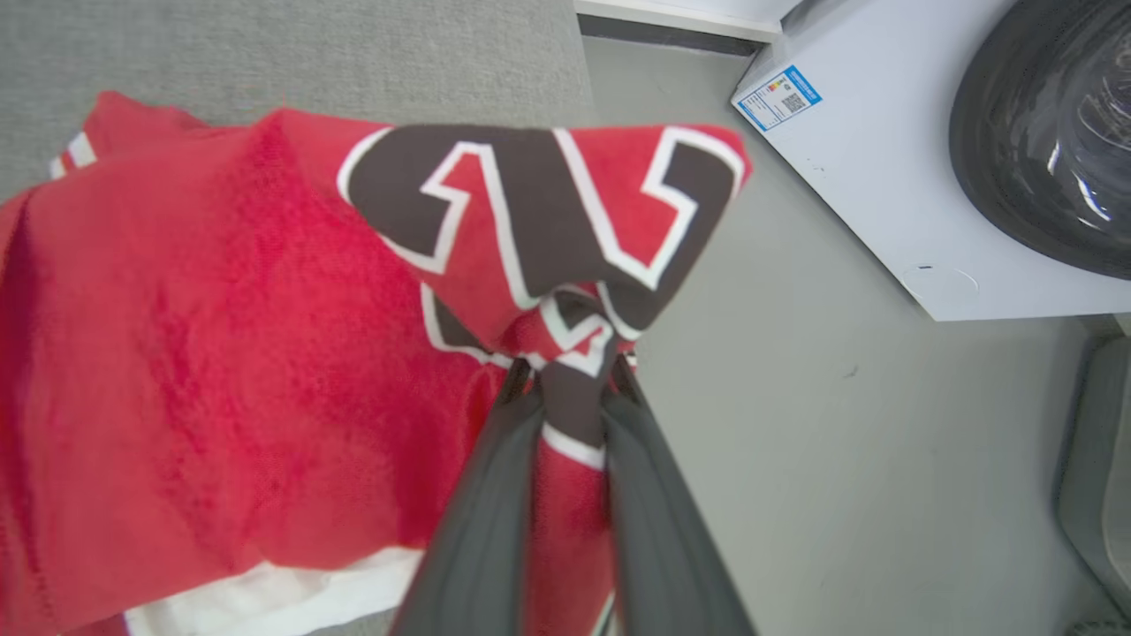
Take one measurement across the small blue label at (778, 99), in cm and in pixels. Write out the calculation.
Real size ~ 10.7 cm
Opposite edges: (750, 118), (807, 82)
Apparent size = sqrt((807 - 750)**2 + (118 - 82)**2) = 67 px
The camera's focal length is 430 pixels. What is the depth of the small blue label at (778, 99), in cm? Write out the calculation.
Depth = focal length * real size / apparent size = 430 * 10.7 / 67 = 68.7 cm
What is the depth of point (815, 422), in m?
0.803
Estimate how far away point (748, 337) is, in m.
0.768
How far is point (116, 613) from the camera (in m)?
0.117
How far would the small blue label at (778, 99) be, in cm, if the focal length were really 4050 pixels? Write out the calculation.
Depth = focal length * real size / apparent size = 4050 * 10.7 / 67 = 646.8 cm
